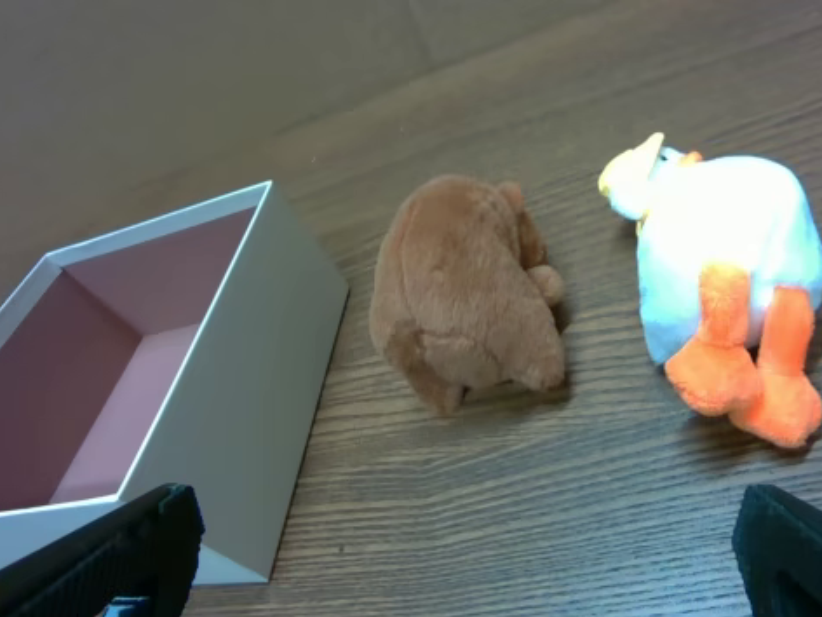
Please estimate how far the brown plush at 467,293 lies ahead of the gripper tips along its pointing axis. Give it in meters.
0.143
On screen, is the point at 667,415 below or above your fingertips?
above
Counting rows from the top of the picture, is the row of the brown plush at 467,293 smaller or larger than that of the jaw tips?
smaller
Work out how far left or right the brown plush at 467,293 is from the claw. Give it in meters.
right: 0.002
